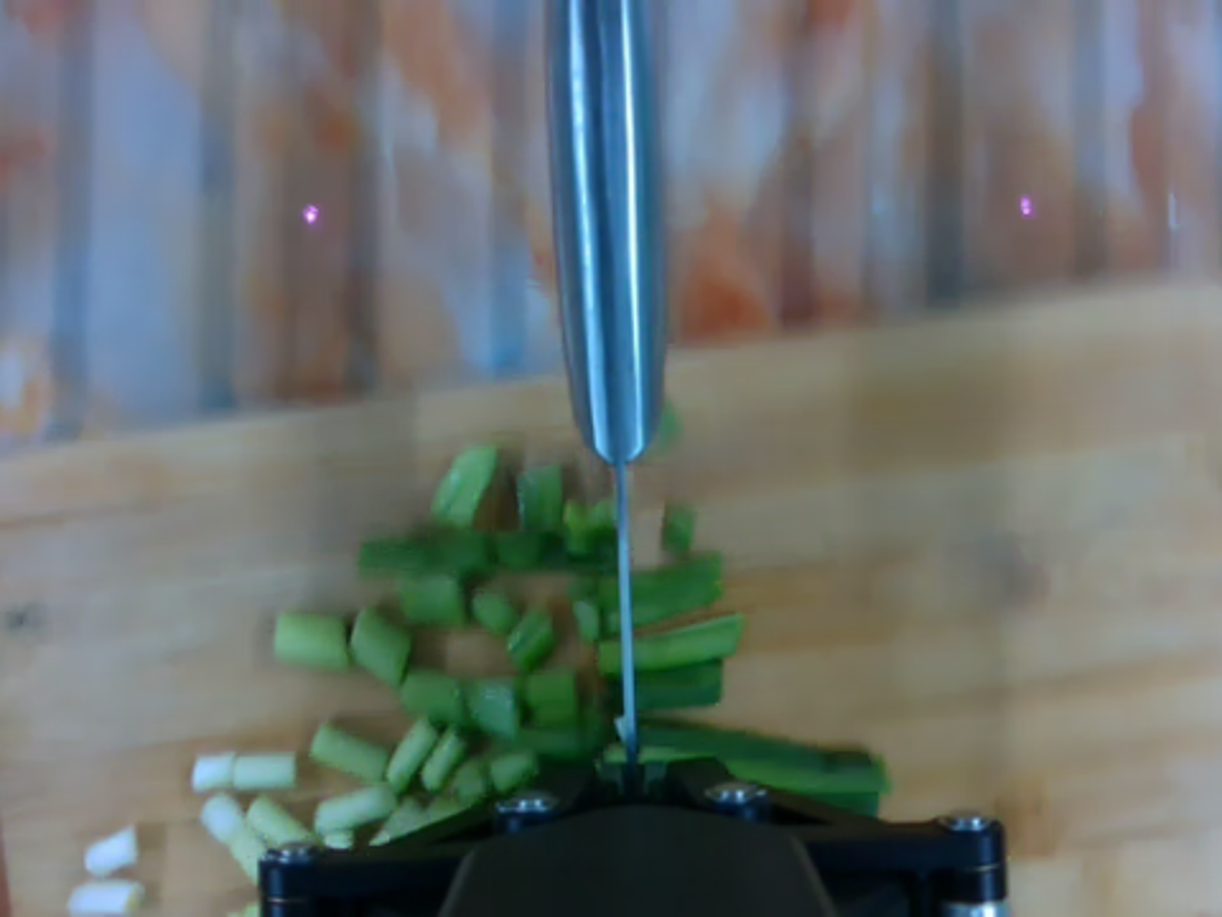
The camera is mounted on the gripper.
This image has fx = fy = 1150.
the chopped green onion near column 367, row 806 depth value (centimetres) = 29
